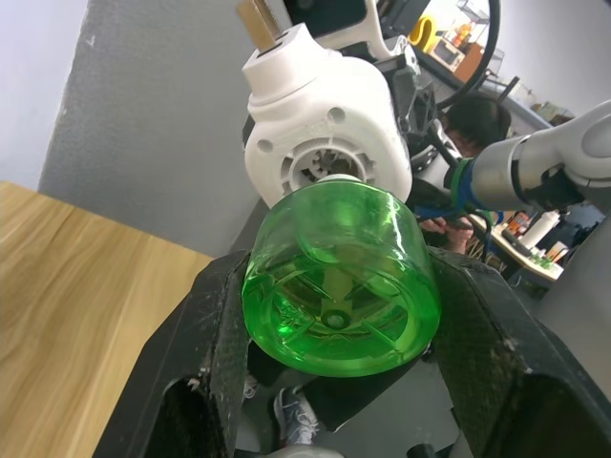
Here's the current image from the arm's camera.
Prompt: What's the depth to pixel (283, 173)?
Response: 126 millimetres

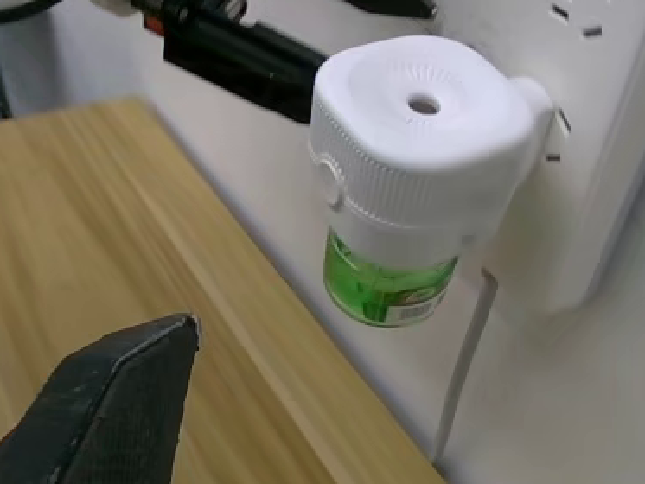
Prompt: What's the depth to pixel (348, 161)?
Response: 179 millimetres

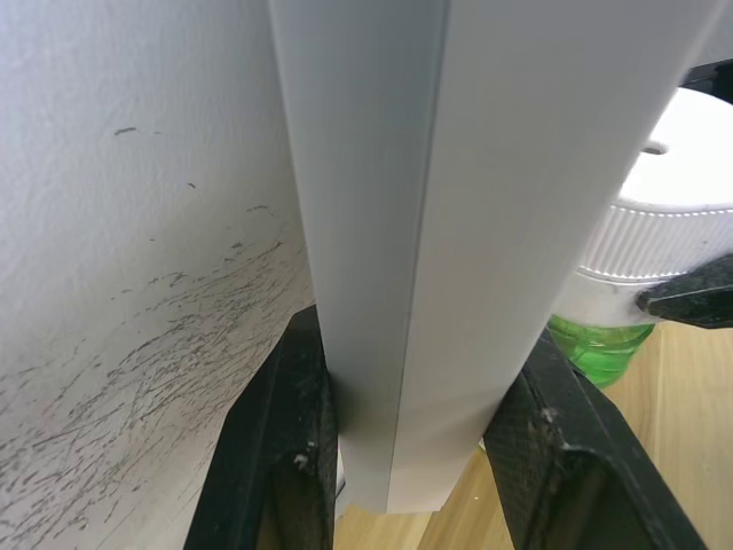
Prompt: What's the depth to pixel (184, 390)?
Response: 129 millimetres

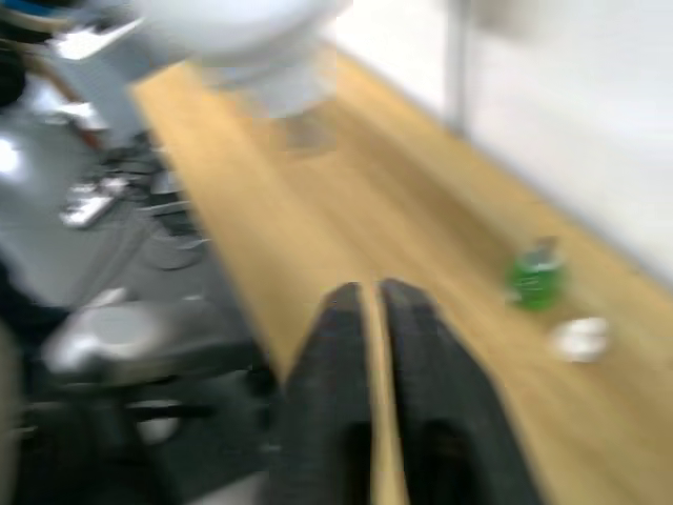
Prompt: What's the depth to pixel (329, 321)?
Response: 79 millimetres

